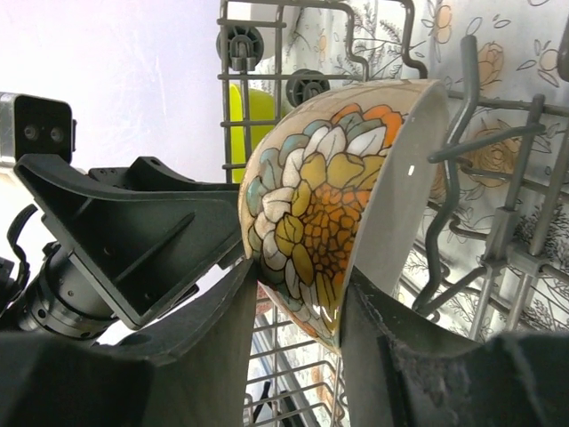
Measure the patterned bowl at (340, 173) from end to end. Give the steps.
Real span ≈ 9.0 cm
Opposite edges: (290, 316), (372, 82)
Span in pixels = √((372 − 290)² + (316 − 82)²) = 248 px
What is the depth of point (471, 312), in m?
0.193
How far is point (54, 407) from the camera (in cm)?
3.1
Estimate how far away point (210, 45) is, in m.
0.537
